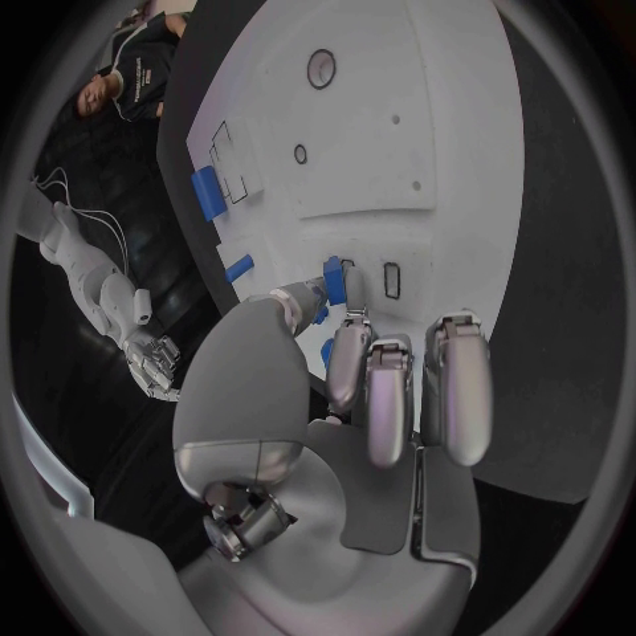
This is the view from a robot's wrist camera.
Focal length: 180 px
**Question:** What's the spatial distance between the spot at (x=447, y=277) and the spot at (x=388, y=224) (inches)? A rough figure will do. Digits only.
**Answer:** 2

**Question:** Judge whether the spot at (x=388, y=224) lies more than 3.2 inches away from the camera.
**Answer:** Yes.

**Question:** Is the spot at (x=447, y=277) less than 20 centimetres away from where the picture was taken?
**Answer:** Yes.

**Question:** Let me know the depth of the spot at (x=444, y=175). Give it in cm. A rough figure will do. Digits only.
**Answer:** 7

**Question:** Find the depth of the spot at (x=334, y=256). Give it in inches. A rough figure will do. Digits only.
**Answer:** 5

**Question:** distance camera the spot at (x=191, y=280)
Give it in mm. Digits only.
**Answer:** 865

